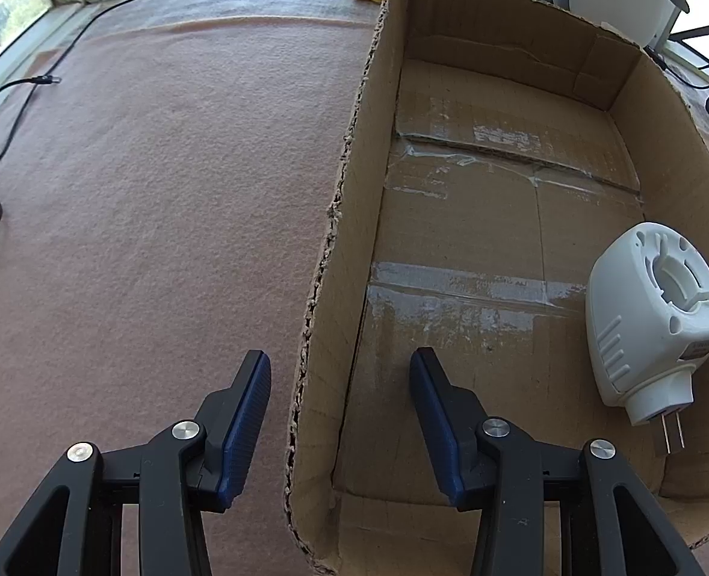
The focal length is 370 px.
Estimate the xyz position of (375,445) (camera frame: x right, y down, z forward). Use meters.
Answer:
(0.008, 0.055, 0.122)

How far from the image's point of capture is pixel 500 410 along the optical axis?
0.127 m

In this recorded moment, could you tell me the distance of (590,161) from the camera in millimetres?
178

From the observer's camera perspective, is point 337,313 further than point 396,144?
No

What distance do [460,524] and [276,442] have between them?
74mm

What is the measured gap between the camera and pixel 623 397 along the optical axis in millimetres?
104

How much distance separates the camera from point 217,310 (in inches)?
5.65

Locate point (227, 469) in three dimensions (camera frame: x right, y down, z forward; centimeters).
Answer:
(-2.8, 4.1, 7.2)

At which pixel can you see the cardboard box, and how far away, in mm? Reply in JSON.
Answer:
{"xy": [528, 44], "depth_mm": 179}

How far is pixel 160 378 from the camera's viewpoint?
0.132m

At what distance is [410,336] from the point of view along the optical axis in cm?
13.7

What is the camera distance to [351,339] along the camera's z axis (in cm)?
12.4

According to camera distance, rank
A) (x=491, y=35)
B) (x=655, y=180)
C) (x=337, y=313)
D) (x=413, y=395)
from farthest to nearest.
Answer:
(x=491, y=35), (x=655, y=180), (x=413, y=395), (x=337, y=313)

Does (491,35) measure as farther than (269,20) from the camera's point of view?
No

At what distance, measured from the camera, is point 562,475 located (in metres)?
0.068

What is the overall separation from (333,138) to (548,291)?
0.421 feet

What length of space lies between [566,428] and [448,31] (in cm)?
22.6

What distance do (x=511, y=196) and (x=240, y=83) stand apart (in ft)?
0.568
